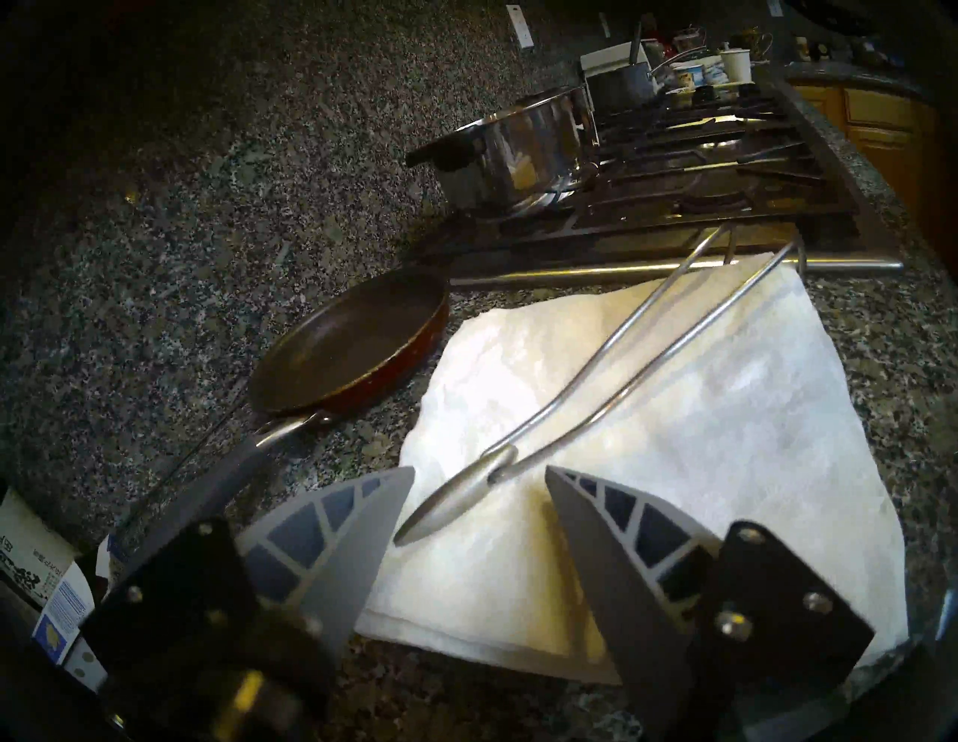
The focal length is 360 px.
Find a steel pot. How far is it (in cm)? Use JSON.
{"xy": [518, 141], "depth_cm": 33.4}
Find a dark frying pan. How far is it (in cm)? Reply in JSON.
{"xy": [353, 342], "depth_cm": 36.5}
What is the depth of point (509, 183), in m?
0.37
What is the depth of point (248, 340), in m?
0.39
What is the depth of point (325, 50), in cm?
40.8
